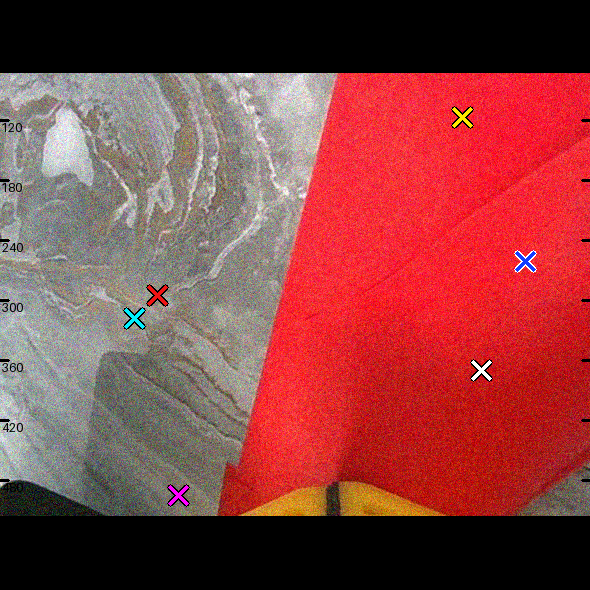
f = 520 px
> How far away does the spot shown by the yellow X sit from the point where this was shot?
7.8 cm
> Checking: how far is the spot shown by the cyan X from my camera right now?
12.4 cm
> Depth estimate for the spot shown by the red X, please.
11.9 cm
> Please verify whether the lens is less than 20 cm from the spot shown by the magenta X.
Yes
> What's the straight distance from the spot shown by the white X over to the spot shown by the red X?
7.3 cm
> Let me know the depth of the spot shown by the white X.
7.8 cm
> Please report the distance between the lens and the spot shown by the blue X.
7.4 cm
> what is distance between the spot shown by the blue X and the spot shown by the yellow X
2.4 cm
